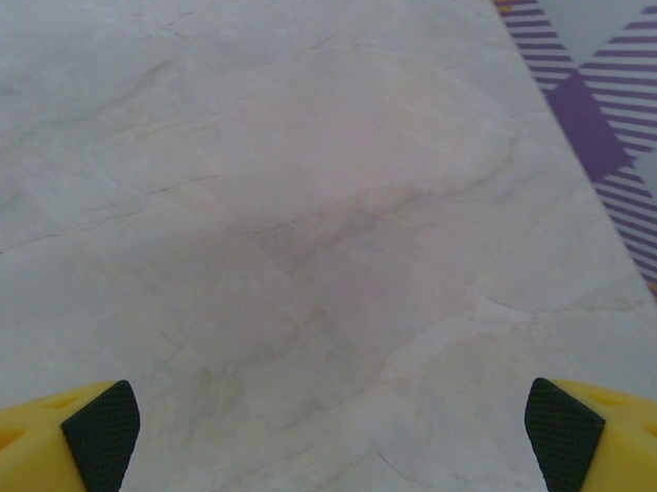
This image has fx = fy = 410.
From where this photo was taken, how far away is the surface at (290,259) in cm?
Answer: approx. 19.3 cm
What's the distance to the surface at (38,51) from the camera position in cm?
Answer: approx. 19.5 cm
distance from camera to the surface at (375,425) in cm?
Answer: approx. 17.8 cm
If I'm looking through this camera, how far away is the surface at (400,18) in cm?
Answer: approx. 27.2 cm
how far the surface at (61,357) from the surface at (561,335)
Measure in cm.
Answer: approx. 23.7 cm
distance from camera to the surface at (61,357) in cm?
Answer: approx. 15.5 cm
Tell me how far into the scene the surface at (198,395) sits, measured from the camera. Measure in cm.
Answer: approx. 16.3 cm
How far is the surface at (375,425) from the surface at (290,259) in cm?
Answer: approx. 8.3 cm
